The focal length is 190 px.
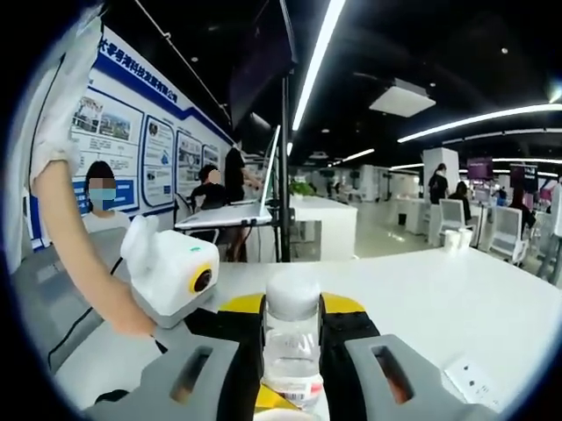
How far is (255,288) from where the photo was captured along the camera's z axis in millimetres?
399

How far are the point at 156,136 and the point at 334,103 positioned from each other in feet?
10.781

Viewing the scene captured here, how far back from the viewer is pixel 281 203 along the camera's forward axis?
626 mm

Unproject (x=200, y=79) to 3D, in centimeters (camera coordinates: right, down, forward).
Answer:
(-150.2, -225.4, 222.6)

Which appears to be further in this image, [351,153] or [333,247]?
[351,153]

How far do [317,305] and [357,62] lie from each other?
289.0cm

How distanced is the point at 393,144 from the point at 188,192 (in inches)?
206.46

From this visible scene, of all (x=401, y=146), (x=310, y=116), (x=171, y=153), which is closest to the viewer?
(x=171, y=153)

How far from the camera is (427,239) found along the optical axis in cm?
311.7

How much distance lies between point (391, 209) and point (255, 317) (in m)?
5.083

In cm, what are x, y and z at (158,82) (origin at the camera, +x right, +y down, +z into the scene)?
(-166.6, -166.7, 143.2)

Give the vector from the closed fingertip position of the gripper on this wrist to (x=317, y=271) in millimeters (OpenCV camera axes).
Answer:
(64, 105, 364)

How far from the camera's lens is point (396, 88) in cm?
189.8

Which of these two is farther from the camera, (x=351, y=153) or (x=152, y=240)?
(x=351, y=153)

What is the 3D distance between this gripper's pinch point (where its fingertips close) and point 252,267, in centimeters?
41.5

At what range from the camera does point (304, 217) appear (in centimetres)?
190.6

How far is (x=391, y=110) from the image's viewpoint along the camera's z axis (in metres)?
2.692

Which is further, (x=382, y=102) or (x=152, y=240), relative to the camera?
(x=382, y=102)

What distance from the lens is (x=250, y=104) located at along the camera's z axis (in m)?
0.545

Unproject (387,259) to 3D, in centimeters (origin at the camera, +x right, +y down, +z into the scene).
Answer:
(32.2, 15.1, 54.2)

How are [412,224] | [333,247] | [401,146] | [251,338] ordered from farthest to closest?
[401,146]
[412,224]
[333,247]
[251,338]

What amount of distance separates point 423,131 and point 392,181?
1714 mm

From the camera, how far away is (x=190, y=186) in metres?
2.855

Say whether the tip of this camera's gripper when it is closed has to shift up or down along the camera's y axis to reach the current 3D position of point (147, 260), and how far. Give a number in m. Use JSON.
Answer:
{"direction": "up", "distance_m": 0.021}

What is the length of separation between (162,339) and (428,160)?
5.810 m

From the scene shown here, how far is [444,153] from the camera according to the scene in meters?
3.484

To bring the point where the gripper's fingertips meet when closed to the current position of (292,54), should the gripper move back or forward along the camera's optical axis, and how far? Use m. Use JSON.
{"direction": "forward", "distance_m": 0.164}
